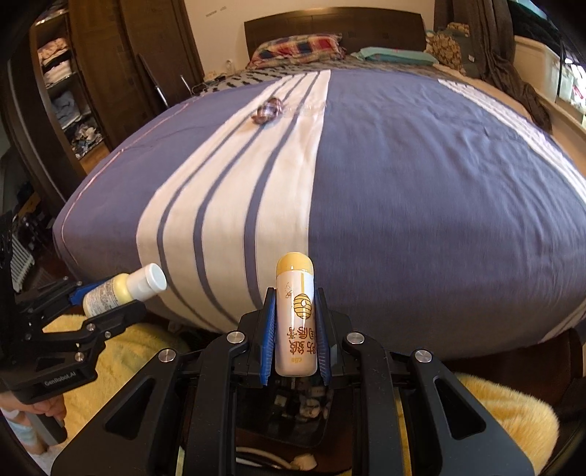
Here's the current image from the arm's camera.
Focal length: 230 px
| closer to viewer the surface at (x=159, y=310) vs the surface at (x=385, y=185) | surface at (x=385, y=185) |
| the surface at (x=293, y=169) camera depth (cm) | 20.8 |
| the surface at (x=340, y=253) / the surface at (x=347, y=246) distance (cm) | 0.7 |
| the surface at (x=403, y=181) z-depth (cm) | 17.4 |
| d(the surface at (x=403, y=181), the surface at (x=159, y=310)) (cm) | 35.5 |
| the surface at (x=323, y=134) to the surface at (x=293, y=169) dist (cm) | 8.9 |
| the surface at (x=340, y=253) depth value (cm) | 16.2 |
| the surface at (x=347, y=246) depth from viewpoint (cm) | 16.2 |
